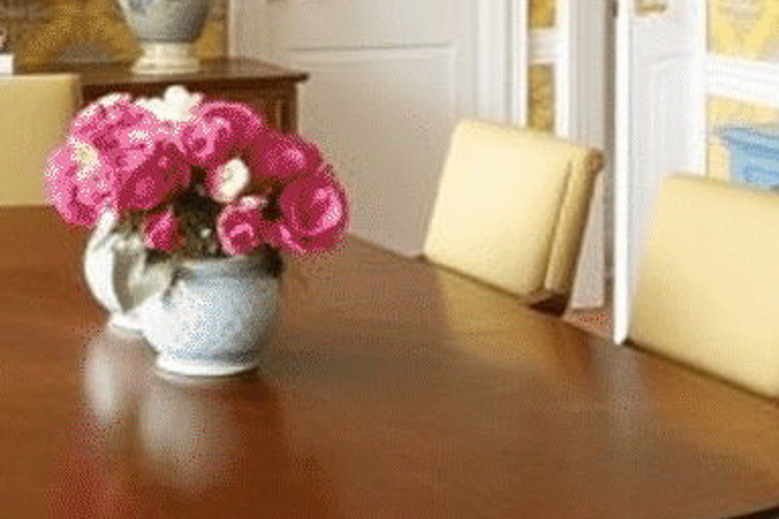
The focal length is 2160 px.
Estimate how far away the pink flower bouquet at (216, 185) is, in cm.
272.9
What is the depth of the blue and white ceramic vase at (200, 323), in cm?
277.0
